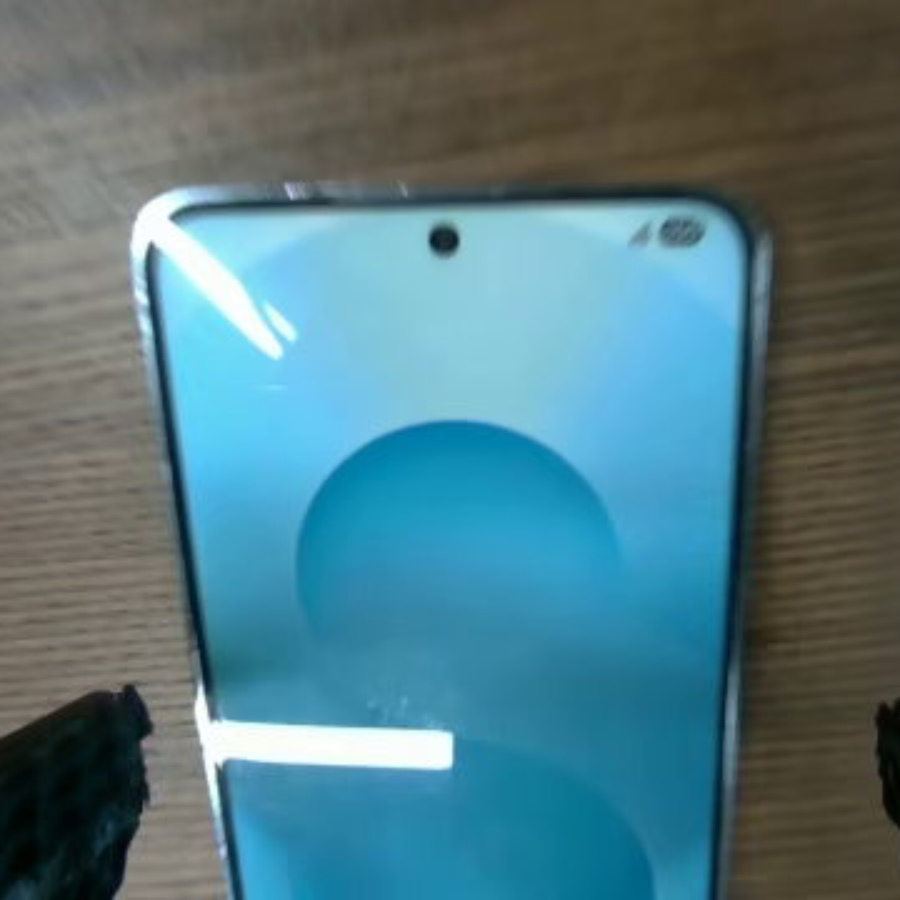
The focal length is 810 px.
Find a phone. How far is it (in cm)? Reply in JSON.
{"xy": [458, 363], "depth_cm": 9.5}
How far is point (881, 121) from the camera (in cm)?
9.4
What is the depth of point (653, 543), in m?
0.101
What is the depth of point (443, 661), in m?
0.106
